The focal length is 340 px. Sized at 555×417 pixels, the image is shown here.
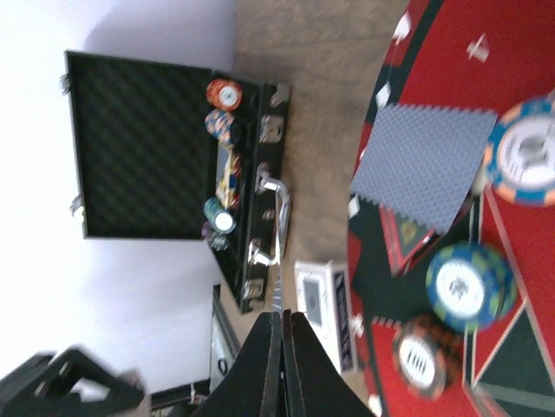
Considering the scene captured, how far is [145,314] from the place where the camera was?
71.7cm

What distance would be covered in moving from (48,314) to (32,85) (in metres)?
0.412

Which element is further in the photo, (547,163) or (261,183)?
(261,183)

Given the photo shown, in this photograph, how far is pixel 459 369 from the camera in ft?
0.604

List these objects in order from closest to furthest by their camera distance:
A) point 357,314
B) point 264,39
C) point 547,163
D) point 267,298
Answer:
point 547,163 → point 357,314 → point 264,39 → point 267,298

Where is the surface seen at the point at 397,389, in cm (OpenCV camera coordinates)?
(8.4, 12.5, 23.2)

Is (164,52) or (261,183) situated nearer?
(261,183)

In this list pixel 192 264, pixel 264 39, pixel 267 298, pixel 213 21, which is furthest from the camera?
pixel 192 264

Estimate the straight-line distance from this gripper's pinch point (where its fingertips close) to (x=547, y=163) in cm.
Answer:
12.0

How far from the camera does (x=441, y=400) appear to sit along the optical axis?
198 millimetres

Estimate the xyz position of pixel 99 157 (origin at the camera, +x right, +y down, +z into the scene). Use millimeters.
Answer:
(-284, -82, 541)

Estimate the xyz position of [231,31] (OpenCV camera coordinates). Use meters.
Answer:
(-0.077, -0.304, 0.579)

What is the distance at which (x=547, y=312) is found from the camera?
0.473ft

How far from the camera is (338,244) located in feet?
0.957

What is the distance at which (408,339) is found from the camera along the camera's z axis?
0.658ft

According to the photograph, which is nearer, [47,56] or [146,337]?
[47,56]

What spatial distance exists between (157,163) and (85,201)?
13.5 cm

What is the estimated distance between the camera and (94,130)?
1.716 feet

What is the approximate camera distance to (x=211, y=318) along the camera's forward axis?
2.598ft

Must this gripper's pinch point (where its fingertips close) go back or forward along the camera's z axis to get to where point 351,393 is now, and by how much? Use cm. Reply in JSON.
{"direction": "back", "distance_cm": 4.1}

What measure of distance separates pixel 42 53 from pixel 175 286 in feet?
1.549

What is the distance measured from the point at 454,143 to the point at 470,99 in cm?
2.3

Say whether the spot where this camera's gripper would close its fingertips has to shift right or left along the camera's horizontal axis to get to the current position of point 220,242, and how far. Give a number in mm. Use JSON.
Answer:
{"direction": "left", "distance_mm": 93}

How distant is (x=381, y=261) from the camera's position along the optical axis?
0.788 ft

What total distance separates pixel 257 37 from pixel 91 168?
0.336 m

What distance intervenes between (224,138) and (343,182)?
0.769 feet

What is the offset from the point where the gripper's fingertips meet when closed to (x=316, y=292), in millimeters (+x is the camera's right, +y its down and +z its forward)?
(34, 38, 197)
